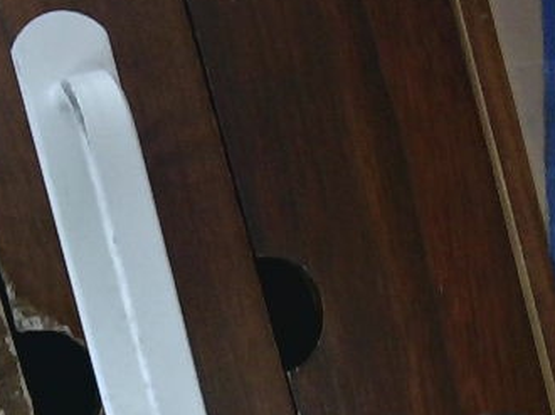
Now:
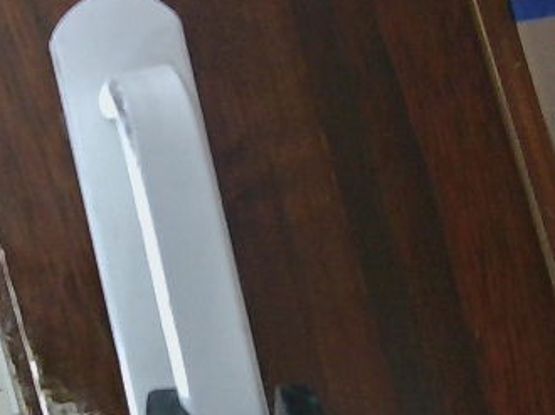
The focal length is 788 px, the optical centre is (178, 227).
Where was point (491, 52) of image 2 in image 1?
[460, 4]
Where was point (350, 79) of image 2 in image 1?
[324, 26]
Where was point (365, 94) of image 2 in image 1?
[339, 43]
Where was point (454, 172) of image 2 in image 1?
[423, 126]
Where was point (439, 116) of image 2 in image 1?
[410, 68]
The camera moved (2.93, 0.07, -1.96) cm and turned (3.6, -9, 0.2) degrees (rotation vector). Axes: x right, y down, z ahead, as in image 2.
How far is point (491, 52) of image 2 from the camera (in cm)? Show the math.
Same point in image 1: (460, 4)
Lens distortion: small
Corrected for the turn = (460, 4) rotated by (-3.6, 9, -0.2) degrees = (602, 41)
Parallax in x = 602 - 491 = 111 px
Pixels from centre = 602 - 178 = 424 px
Depth = (focal length × move right - pixels from centre × move ahead) / parallax = (788 × 2.93 - 424 × (-1.96)) / 111 = (2308.84 - (-831.04)) / 111 = 3139.88 / 111 = 28.3 cm
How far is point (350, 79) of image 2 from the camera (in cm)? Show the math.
Same point in image 1: (324, 26)
Lens distortion: small
Corrected for the turn = (324, 26) rotated by (-3.6, 9, -0.2) degrees = (453, 70)
Parallax in x = 453 - 350 = 103 px
Pixels from centre = 453 - 178 = 275 px
Depth = (focal length × move right - pixels from centre × move ahead) / parallax = (788 × 2.93 - 275 × (-1.96)) / 103 = (2308.84 - (-539)) / 103 = 2847.84 / 103 = 27.6 cm
